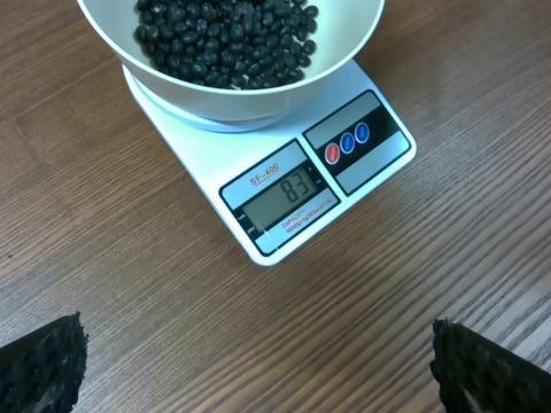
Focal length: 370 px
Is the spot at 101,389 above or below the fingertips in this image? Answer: below
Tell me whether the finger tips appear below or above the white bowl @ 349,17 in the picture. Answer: below
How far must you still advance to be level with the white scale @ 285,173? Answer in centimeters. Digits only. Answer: 17.0
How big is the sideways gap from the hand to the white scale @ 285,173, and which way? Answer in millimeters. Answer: right: 12
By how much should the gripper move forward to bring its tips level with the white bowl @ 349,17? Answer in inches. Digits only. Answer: 7.4
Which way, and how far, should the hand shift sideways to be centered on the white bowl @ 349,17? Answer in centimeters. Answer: right: 5.1
